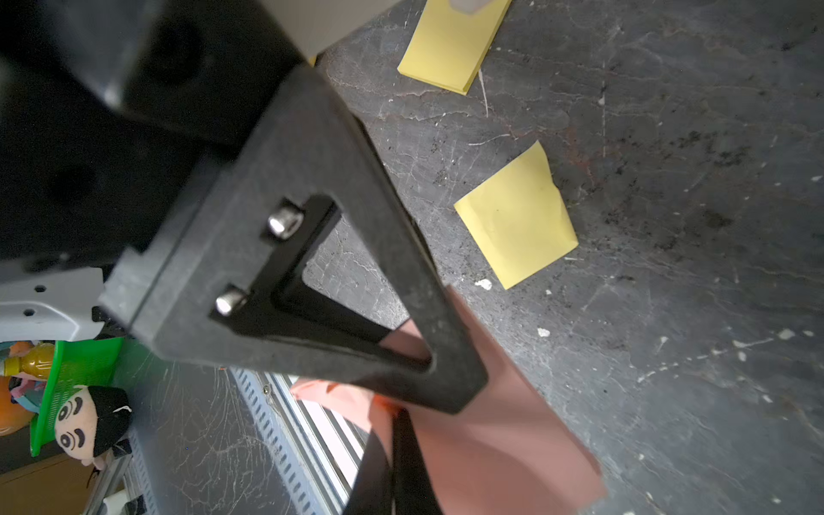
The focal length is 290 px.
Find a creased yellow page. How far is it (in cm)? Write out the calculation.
Pixel: (513, 211)
Edge pixels: (496, 173), (550, 263)
Span in pixels = √((550 - 496)² + (263 - 173)²) = 105 px
Actual span ≈ 7.7 cm
Depth = focal length × actual span / span in pixels = 290 × 7.7 / 105 = 21.3 cm
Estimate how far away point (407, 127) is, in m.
0.277
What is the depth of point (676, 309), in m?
0.175
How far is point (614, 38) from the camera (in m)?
0.195
